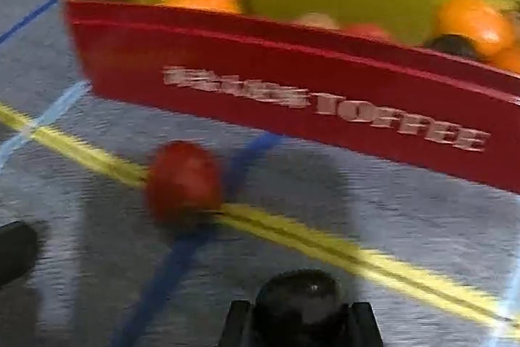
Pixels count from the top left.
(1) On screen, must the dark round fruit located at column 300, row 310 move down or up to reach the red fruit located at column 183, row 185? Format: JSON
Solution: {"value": "up"}
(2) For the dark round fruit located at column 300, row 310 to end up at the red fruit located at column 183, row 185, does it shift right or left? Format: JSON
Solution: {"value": "left"}
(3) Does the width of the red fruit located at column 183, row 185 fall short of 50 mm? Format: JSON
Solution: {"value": true}
